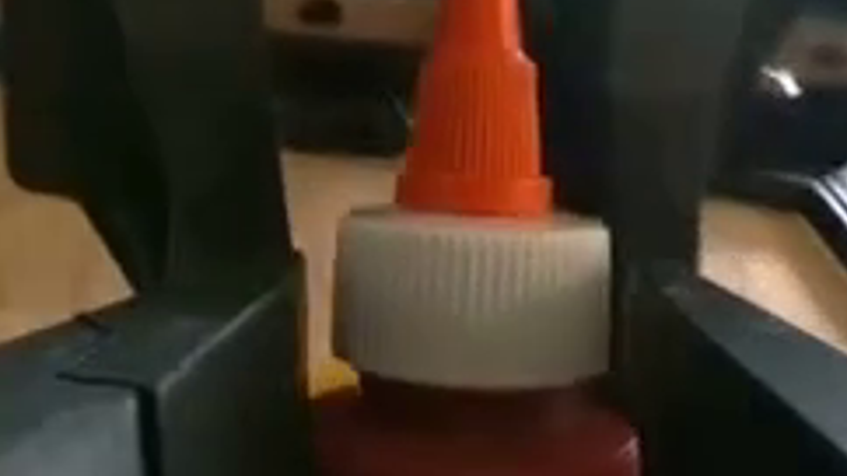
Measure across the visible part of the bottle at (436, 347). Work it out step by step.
Physical span ≈ 2.4 cm
Edges: (336, 344), (606, 354)
Apparent span = √((606 − 336)² + (354 − 344)²) = 270 px
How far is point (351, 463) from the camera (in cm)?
9.5
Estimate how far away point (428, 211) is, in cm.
10.3
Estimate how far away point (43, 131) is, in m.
0.148
